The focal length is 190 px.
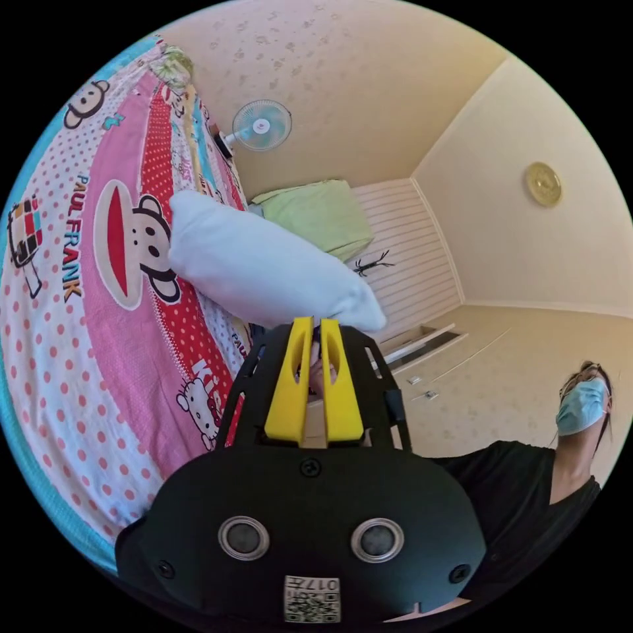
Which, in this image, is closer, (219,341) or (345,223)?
(219,341)

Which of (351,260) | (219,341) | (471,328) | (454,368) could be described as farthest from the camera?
(351,260)

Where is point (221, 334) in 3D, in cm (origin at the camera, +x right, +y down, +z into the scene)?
(-23.0, 2.6, 40.2)

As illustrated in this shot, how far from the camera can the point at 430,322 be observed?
2.476 meters

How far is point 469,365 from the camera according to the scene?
46.26 inches

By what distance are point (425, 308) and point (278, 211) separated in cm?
237.3

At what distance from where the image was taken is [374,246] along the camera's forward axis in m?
2.316

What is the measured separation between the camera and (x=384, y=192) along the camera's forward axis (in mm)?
2219

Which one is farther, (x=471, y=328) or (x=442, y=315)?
(x=442, y=315)

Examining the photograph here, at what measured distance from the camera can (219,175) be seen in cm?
61.9

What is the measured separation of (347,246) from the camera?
2.038 m

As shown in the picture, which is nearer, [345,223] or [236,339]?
[236,339]

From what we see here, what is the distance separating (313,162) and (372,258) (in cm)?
138.4

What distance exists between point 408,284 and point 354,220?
116.6 cm

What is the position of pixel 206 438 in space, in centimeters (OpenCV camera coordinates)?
(-15.8, 16.2, 20.4)

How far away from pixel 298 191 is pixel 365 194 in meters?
1.029

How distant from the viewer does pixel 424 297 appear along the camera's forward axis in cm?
248.9

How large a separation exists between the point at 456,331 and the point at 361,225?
1.645 metres

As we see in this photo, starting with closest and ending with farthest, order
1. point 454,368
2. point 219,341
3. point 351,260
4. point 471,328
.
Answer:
1. point 219,341
2. point 454,368
3. point 471,328
4. point 351,260

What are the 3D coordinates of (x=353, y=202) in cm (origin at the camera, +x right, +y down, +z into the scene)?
(41.7, -146.2, 196.5)

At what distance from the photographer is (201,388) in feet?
0.833

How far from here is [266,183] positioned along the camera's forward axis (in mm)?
1613

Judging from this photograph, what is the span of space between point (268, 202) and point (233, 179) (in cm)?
108.8
